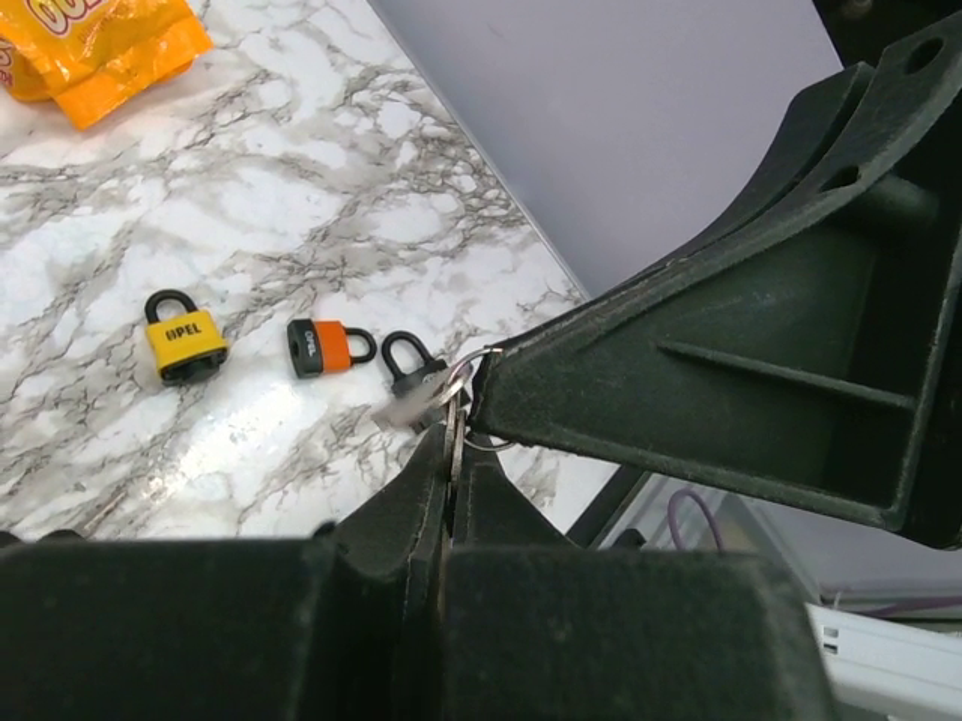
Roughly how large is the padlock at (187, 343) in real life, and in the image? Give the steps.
True span ≈ 7.2 cm
Edges: (171, 290), (199, 381)
Span in pixels = √((199 - 171)² + (381 - 290)²) = 95 px
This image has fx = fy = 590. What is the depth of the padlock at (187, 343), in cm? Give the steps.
Distance from the camera = focal length × true span / span in pixels = 590 × 7.2 / 95 = 44.7 cm
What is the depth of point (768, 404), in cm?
11.6
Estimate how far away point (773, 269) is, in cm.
11.5
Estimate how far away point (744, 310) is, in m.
0.114
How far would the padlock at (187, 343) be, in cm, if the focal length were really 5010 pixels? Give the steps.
Distance from the camera = focal length × true span / span in pixels = 5010 × 7.2 / 95 = 379.7 cm
